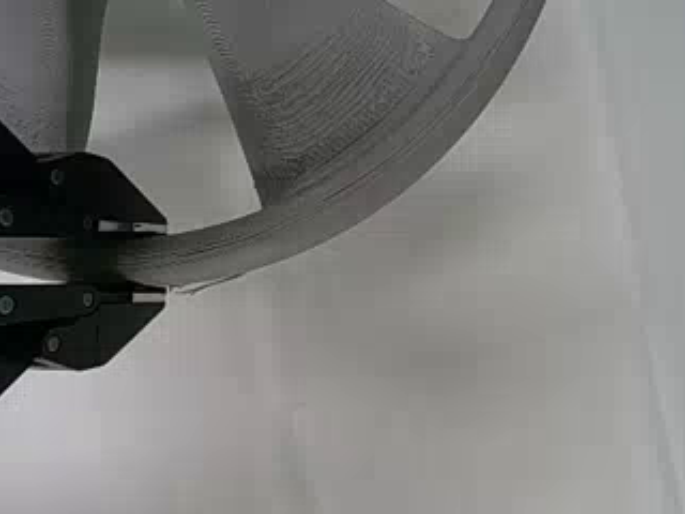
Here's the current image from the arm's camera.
0.7 meters: is the surface at (168, 335) farther than that from the camera?
1. Yes
2. No
2. No
Let me check the distance from the surface at (668, 161) to the surface at (161, 121).
1. 0.383 meters
2. 1.020 meters
3. 0.625 meters
4. 0.235 meters
1. 0.383 meters
Give me the depth of the surface at (664, 407).
1. 0.582 meters
2. 0.355 meters
2. 0.355 meters
Compute the depth of the surface at (433, 384) in camera coordinates.
1. 0.171 meters
2. 0.310 meters
2. 0.310 meters
Is the camera more than 0.6 meters away from the surface at (394, 474)?
1. No
2. Yes
1. No
Pick the nearer of the surface at (161, 121) and the surface at (668, 161).
1. the surface at (161, 121)
2. the surface at (668, 161)
1. the surface at (161, 121)
Is the surface at (506, 350) nearer than 0.21 meters to the camera or not?
1. Yes
2. No
2. No
